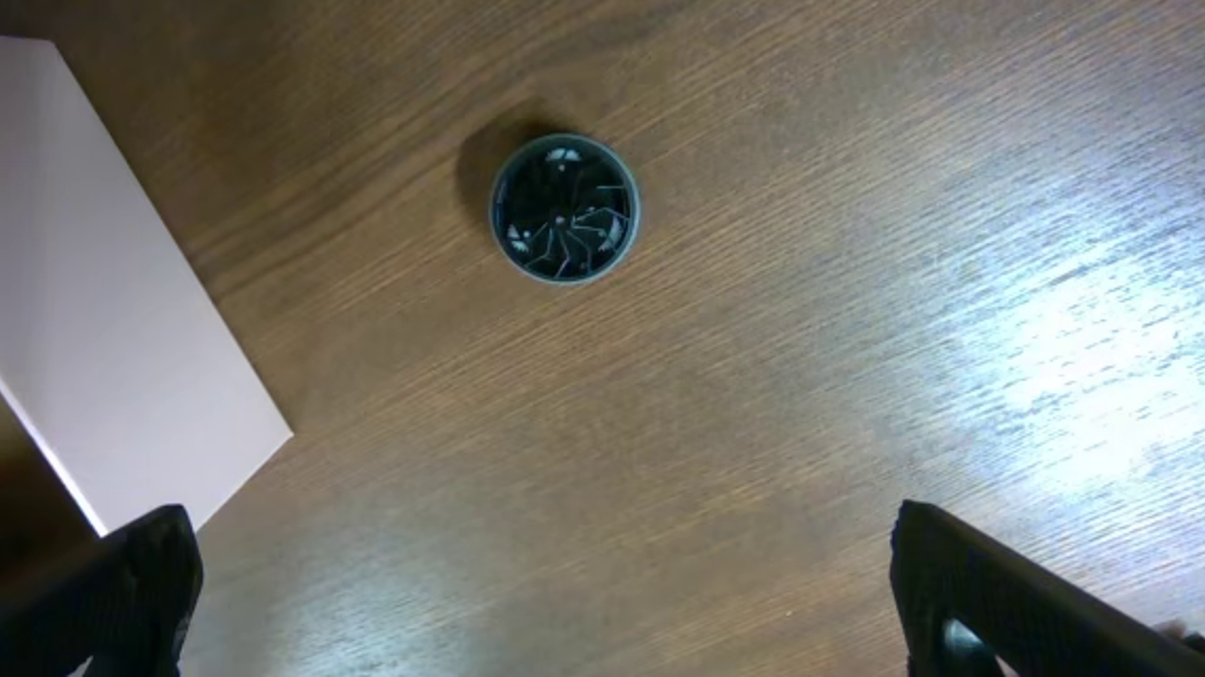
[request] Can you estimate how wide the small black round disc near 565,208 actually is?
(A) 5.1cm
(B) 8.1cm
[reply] (A) 5.1cm
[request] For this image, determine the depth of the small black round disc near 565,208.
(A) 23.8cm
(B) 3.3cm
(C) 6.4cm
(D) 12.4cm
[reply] (A) 23.8cm
